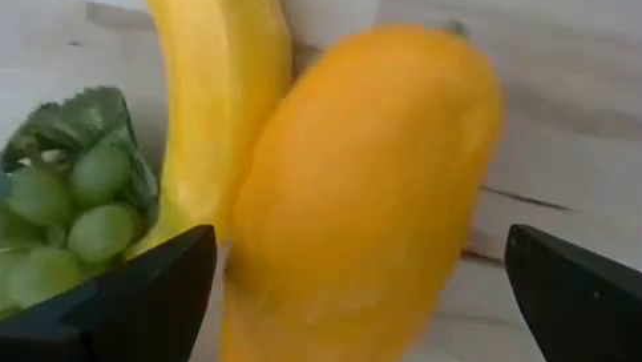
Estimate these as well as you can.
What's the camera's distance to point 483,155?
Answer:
107 millimeters
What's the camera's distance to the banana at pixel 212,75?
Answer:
126 millimeters
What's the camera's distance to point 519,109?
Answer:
129 millimeters
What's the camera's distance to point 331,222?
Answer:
100 millimeters
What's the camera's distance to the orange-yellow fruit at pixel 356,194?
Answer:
98 millimeters
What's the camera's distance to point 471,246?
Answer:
139 millimeters
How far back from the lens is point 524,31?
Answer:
126 millimeters
